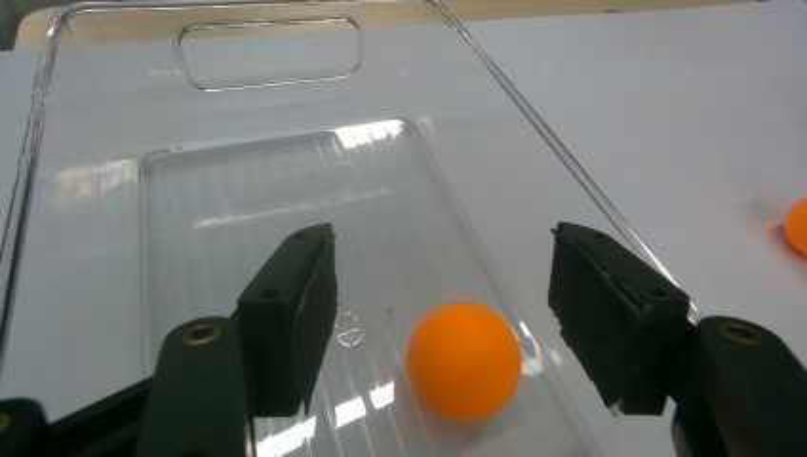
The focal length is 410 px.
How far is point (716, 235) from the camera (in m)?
0.242
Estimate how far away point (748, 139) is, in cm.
30.5
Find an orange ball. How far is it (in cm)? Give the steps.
Pixel: (463, 357)
Edge pixels: (464, 303), (464, 419)
Apparent span = 419 − 303 = 116 px
Actual span ≈ 4.0 cm
Depth = focal length × actual span ÷ apparent span = 410 × 4.0 ÷ 116 = 14.1 cm
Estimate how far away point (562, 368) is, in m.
0.179
